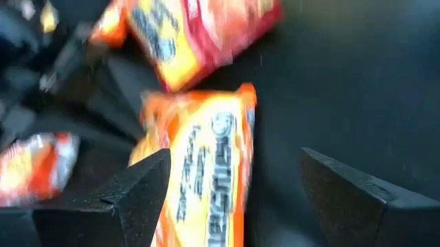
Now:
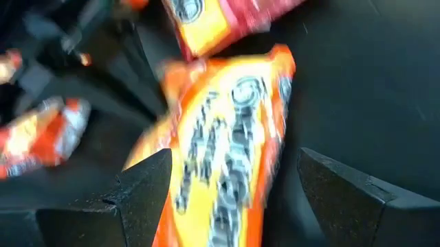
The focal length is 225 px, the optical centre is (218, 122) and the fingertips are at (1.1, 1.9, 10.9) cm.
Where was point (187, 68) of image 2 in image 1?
[166, 99]
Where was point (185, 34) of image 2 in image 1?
[162, 71]
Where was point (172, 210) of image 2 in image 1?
[173, 221]
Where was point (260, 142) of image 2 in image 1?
[237, 163]
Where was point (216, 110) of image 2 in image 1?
[201, 140]
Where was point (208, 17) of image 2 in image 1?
[181, 57]
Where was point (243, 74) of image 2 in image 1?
[219, 111]
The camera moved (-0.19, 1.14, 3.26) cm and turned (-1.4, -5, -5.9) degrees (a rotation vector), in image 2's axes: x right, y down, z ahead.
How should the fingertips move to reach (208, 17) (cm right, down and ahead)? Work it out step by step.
Match in image 1: (181, 57)
Lens distortion: small
Without the rotation = (181, 57) rotated by (1.4, 5, 5.9) degrees = (208, 49)
Shift in y = 49 - 17 = 32 px
Pixels from centre = 49 - 122 = -73 px
Depth = (focal length * move down - pixels from centre * move ahead) / shift = (225 * 1.14 - (-73) * 3.26) / 32 = (256.5 - (-237.98)) / 32 = 494.48 / 32 = 15.5 cm
Right of the camera = (x - centre x) * depth / focal length = (208 - 218) * 15.5 / 225 = -0.7 cm
Down from the camera = (y - centre y) * depth / focal length = (17 - 122) * 15.5 / 225 = -7.2 cm
Offset = (right, down, depth) - fingertips = (-0.7, -7.2, 15.5) - (1.1, 1.9, 10.9) = (-1.8, -9.1, 4.6) cm
Is that point where the fingertips would close? no
